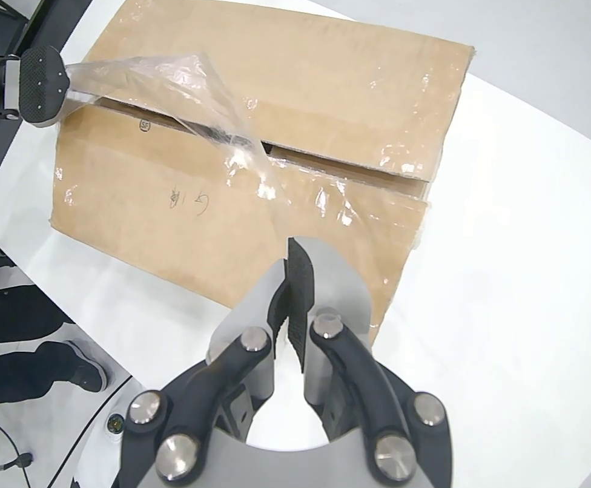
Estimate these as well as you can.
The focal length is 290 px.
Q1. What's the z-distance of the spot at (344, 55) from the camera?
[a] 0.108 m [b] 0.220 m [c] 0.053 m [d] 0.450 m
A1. b

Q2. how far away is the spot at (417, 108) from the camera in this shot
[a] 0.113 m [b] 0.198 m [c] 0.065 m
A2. b

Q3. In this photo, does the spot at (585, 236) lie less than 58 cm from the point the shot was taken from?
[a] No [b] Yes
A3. b

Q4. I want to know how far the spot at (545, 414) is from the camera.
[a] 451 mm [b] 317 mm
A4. b

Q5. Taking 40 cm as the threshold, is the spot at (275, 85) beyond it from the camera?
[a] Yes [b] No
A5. b

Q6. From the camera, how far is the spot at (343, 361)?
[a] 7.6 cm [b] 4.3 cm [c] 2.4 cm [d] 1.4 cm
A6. a

